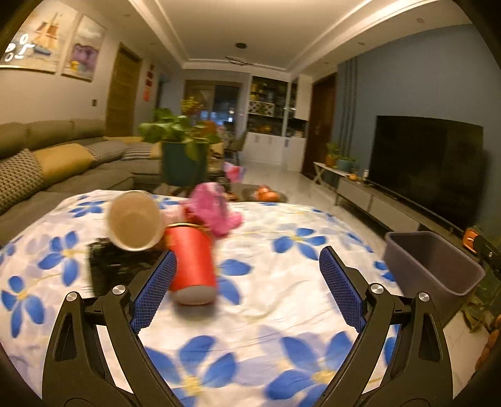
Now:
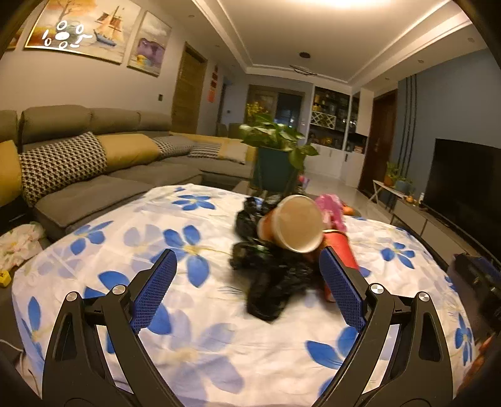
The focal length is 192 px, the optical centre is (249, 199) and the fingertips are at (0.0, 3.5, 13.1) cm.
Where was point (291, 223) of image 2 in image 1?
[123, 221]
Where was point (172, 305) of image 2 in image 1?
[47, 301]
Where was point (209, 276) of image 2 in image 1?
[77, 276]
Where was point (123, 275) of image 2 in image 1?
[20, 278]
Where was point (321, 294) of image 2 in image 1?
[171, 295]
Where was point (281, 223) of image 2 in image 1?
[113, 221]
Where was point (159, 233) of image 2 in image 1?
[48, 241]
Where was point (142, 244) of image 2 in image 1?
[35, 252]
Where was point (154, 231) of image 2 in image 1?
[46, 239]
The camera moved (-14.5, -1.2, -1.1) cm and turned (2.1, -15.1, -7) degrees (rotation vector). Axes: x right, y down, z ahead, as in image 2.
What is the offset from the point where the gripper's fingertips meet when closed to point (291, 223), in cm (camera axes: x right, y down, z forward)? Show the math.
Match in image 1: (123, 221)
Lens distortion: too large to triangulate
Depth ≈ 23.1 cm
Right of the camera ≈ 5.2 cm
Down from the camera ≈ 3.0 cm
From the fingertips = (right, down, depth) - fingertips = (5.2, 3.0, 23.1) - (0.0, 3.5, 13.1) = (5.2, -0.5, 10.0) cm
Is that point where the fingertips would close? no
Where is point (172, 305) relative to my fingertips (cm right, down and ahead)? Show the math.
Match in image 1: (47, 301)
Lens distortion: too large to triangulate
Depth ≈ 16.8 cm
Right of the camera ≈ -8.2 cm
Down from the camera ≈ 11.2 cm
From the fingertips = (right, down, depth) - fingertips = (-8.2, 11.2, 16.8) - (0.0, 3.5, 13.1) = (-8.2, 7.7, 3.7) cm
Is that point where the fingertips would close? no
